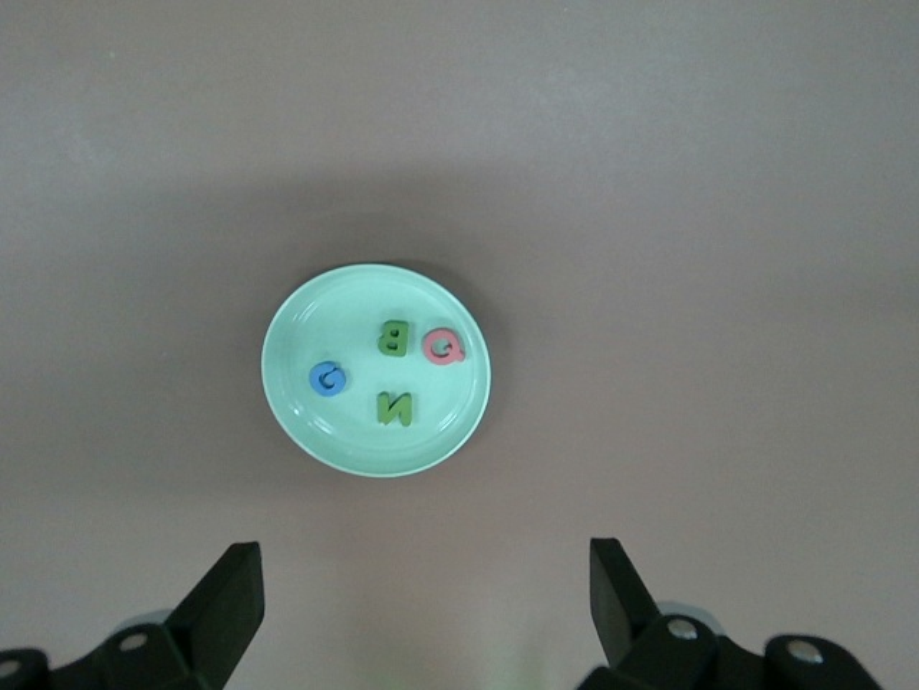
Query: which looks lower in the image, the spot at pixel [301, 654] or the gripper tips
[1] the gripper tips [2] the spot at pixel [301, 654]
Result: [2]
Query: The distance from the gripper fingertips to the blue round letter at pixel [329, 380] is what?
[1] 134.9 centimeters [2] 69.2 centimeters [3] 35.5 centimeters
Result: [3]
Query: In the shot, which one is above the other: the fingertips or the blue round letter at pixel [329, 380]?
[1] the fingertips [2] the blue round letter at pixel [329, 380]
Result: [2]
